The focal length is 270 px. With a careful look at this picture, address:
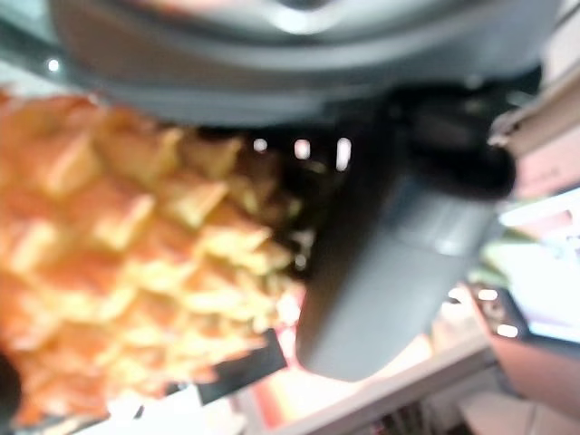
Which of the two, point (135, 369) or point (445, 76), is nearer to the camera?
point (445, 76)

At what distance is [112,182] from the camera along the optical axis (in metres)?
0.07

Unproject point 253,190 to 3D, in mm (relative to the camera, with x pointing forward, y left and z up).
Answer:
(86, 16, 12)

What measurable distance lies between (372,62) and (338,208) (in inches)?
1.28

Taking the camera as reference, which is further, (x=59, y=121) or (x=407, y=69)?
(x=59, y=121)

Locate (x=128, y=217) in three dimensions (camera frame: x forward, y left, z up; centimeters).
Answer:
(7.2, 4.6, 0.3)

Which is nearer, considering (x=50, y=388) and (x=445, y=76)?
(x=445, y=76)

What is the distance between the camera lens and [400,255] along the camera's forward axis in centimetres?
5.9

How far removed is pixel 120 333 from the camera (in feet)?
0.27

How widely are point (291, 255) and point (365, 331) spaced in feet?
0.10

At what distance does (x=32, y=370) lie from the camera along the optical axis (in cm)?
8.2

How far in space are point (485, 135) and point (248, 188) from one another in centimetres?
6.1

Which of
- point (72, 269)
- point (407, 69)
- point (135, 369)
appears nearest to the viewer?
point (407, 69)

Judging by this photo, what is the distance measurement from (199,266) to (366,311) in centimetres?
5.0

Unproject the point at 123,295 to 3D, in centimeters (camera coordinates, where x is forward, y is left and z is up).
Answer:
(7.7, 5.1, -1.9)

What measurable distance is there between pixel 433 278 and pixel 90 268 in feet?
0.28

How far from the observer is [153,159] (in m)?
0.08

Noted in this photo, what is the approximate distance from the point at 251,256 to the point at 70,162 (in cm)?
5.4

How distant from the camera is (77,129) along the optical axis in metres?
0.08

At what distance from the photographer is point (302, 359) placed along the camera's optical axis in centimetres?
9.7

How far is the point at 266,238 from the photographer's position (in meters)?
0.09

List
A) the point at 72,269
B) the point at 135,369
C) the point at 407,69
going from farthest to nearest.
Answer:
the point at 135,369 → the point at 72,269 → the point at 407,69

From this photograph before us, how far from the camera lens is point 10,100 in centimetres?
8.8
